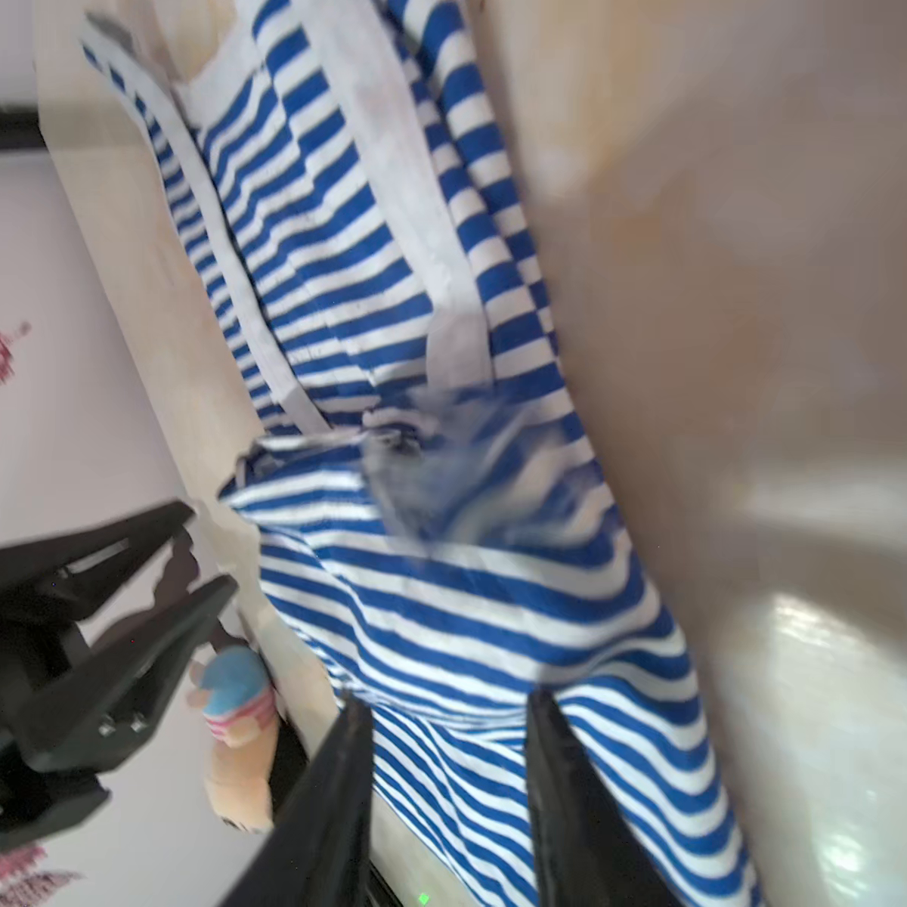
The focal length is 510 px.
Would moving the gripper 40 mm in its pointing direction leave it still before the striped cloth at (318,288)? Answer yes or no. Yes.
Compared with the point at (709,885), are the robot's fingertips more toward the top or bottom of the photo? Top.
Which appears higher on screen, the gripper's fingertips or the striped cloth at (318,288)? The striped cloth at (318,288).
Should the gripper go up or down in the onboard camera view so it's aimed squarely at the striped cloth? Up.
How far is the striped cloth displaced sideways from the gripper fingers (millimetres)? Left by 45 mm.
